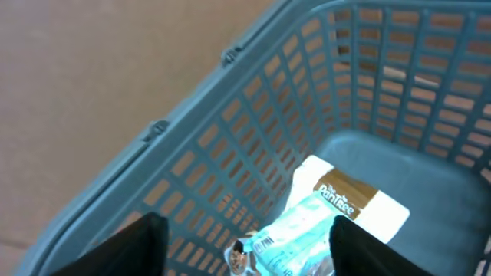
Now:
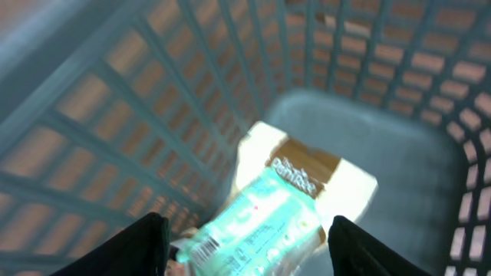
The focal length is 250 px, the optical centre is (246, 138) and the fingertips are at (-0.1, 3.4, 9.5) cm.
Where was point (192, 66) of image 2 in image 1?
[266, 115]
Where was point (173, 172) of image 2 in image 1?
[246, 186]
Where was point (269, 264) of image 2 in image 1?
[310, 259]
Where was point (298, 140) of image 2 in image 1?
[343, 172]
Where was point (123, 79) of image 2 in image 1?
[227, 124]
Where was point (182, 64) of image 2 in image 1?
[260, 115]
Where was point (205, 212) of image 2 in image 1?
[265, 220]
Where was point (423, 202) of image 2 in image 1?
[454, 235]
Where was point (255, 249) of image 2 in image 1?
[301, 247]
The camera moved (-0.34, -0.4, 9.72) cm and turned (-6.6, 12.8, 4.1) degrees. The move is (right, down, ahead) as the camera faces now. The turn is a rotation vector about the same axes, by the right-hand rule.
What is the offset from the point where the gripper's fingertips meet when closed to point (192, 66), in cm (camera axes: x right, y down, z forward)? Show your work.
Same point in image 1: (266, 115)
Lens distortion: small
Corrected for the turn = (266, 115) rotated by (6.6, -12.8, -4.1) degrees = (207, 86)
Shift in y = 86 − 66 = 20 px
Pixels from centre = 86 − 138 = -52 px
Depth = (focal length × move down − pixels from centre × move ahead) / shift = (250 × (-0.4) − (-52) × 9.72) / 20 = (-100 − (-505.44)) / 20 = 405.44 / 20 = 20.3 cm
Right of the camera = (x − centre x) × depth / focal length = (192 − 246) × 20.3 / 250 = -4.4 cm
Down from the camera = (y − centre y) × depth / focal length = (66 − 138) × 20.3 / 250 = -5.8 cm
Offset = (right, down, depth) − fingertips = (-4.4, -5.8, 20.3) − (-0.1, 3.4, 9.5) = (-4.3, -9.2, 10.8) cm
If I closed now, would that point be between the fingertips? no
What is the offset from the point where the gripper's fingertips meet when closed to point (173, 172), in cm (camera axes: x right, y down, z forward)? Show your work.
Same point in image 1: (246, 186)
Lens distortion: small
Corrected for the turn = (246, 186) rotated by (6.6, -12.8, -4.1) degrees = (192, 159)
Shift in x = 192 − 173 = 19 px
Pixels from centre = 192 − 246 = -54 px
Depth = (focal length × move right − pixels from centre × move ahead) / shift = (250 × (-0.34) − (-54) × 9.72) / 19 = (-85 − (-524.88)) / 19 = 439.88 / 19 = 23.2 cm
Right of the camera = (x − centre x) × depth / focal length = (173 − 246) × 23.2 / 250 = -6.8 cm
Down from the camera = (y − centre y) × depth / focal length = (172 − 138) × 23.2 / 250 = 3.2 cm
Offset = (right, down, depth) − fingertips = (-6.8, 3.2, 23.2) − (-0.1, 3.4, 9.5) = (-6.7, -0.2, 13.7) cm
If I closed now, would that point be between the fingertips? no
